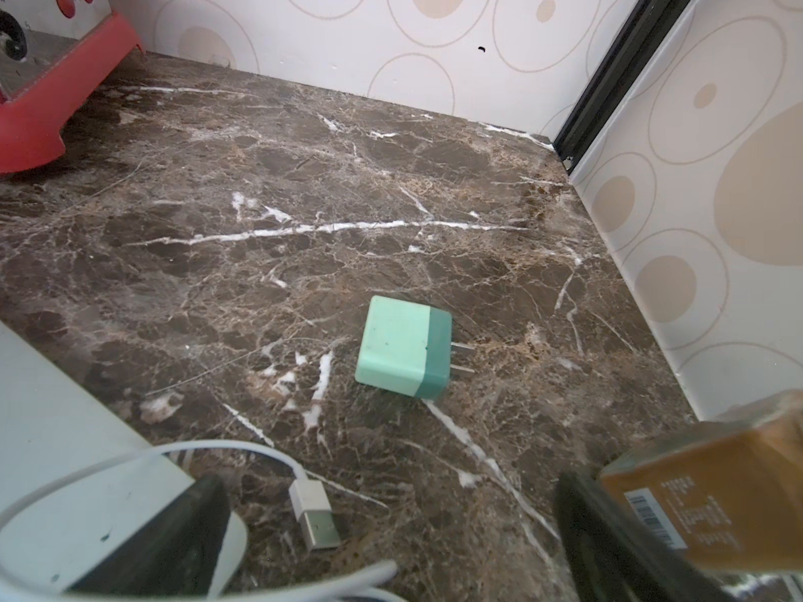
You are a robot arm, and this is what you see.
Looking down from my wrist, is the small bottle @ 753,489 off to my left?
no
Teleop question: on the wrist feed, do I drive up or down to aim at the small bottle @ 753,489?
In the picture, down.
